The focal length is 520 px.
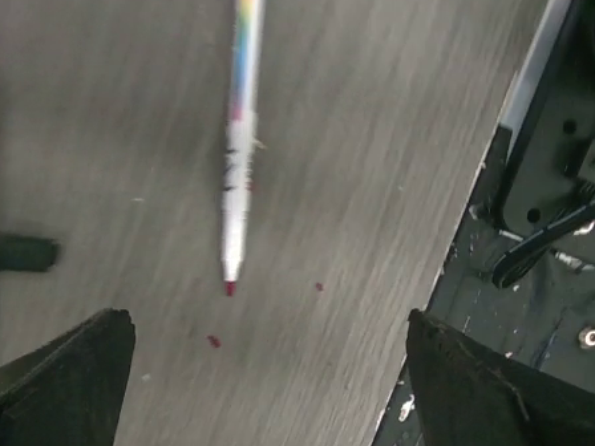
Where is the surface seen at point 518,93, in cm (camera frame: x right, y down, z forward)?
(9.7, -5.6, 23.5)

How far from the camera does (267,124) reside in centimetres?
22.1

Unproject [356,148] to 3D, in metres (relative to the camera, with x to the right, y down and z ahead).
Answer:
(0.025, -0.032, 0.227)

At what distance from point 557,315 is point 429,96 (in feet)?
0.384

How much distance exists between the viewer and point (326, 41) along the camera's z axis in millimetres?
222

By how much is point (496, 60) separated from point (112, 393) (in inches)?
8.06

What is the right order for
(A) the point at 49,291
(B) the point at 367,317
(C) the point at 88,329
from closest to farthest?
1. (C) the point at 88,329
2. (A) the point at 49,291
3. (B) the point at 367,317

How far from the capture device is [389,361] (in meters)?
0.235

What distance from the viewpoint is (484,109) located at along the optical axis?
0.767 ft

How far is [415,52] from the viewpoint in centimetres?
22.8

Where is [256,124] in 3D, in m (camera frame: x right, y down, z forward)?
(-0.017, -0.041, 0.220)

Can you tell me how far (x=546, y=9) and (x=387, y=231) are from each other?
0.118 metres

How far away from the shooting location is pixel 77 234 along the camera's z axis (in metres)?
0.212

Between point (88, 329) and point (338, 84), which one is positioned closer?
point (88, 329)

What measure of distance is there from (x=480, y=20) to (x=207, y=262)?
0.511 feet

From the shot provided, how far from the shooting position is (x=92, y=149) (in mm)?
211

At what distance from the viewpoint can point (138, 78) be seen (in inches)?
8.35

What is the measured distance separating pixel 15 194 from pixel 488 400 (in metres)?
0.194

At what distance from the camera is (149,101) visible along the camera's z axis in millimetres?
213

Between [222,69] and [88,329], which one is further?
[222,69]

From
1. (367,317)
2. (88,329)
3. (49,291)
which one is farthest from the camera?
(367,317)

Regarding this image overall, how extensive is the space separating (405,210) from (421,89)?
5.2 centimetres
